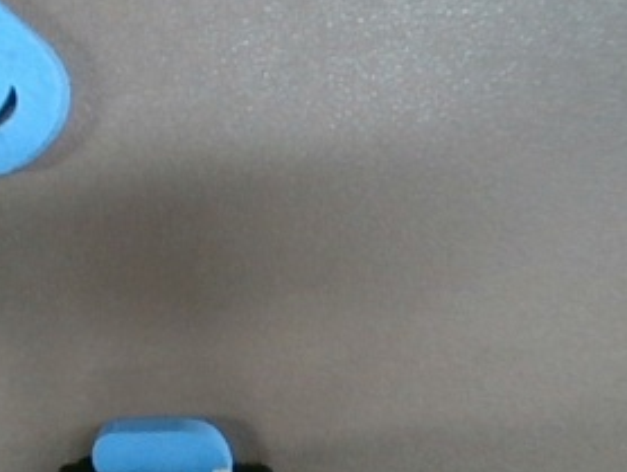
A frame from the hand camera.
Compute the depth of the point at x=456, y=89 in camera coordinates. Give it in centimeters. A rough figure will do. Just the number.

15

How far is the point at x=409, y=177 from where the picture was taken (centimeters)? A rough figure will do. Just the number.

15

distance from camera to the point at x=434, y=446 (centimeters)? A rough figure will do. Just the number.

16

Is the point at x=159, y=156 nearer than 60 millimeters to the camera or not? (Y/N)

N

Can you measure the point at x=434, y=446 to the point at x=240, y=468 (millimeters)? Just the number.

34

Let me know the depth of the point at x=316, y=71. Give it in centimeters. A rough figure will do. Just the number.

15

